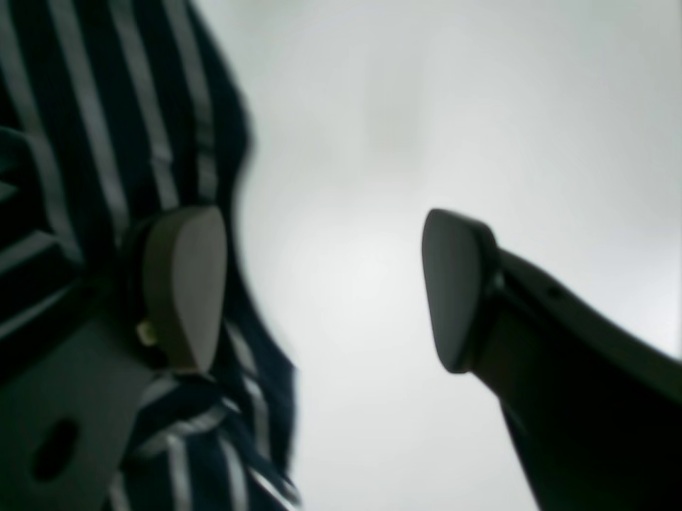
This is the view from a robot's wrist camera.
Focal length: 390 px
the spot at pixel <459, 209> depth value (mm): 272
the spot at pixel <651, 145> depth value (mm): 338
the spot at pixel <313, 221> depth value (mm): 236
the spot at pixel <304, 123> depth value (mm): 229
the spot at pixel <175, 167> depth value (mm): 197
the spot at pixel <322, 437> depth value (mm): 247
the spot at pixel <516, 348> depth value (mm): 76
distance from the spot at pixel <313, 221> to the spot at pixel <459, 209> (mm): 105
